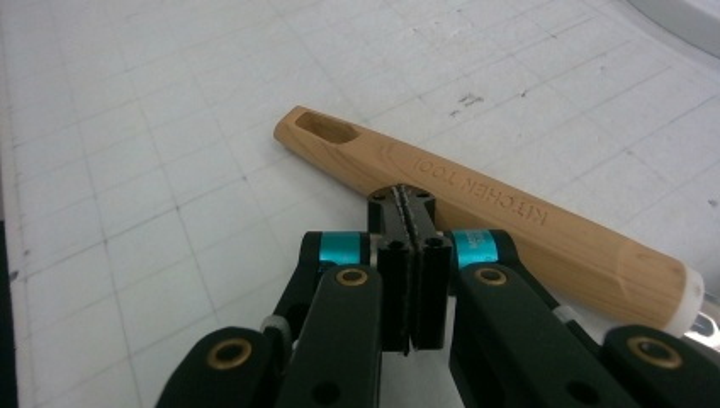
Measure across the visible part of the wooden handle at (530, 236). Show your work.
Physical span ≈ 12.3 cm
Endpoints: (278, 122), (696, 312)
Span in the image = √((696 - 278)² + (312 - 122)²) = 459 px
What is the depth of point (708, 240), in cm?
10.8
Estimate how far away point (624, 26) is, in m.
0.160
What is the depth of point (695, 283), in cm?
8.4
